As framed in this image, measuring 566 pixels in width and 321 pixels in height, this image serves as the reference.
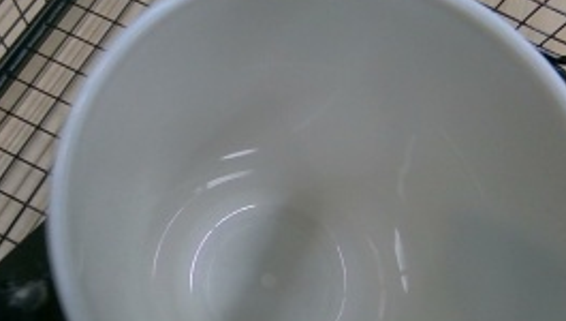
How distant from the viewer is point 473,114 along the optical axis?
7.1cm

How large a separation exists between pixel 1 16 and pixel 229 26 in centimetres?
16.0

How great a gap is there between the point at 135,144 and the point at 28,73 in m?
0.135

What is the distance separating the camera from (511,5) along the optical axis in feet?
0.744

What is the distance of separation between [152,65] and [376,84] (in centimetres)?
3.7

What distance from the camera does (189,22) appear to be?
0.211 feet

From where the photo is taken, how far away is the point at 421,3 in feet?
0.215

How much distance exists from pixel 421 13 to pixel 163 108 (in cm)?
4.0

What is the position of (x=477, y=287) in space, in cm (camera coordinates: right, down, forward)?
(3.1, 2.0, 7.4)

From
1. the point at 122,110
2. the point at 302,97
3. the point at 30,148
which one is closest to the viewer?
the point at 122,110

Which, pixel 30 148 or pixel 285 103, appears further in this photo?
pixel 30 148

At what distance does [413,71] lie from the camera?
0.246 ft

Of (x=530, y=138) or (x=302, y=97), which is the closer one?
(x=530, y=138)

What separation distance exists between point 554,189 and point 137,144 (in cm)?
5.8

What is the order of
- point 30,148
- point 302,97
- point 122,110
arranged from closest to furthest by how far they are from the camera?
point 122,110 → point 302,97 → point 30,148

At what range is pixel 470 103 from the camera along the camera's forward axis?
0.071 metres

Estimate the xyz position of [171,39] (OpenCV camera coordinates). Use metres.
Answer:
(-0.015, -0.017, 0.064)

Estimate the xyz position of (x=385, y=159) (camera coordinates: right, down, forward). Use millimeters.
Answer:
(19, 0, 91)

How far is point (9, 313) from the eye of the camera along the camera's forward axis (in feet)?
0.200

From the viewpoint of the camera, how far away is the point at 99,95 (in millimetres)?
56

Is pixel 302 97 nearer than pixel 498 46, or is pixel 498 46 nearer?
pixel 498 46

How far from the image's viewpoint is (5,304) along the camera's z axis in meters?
0.061
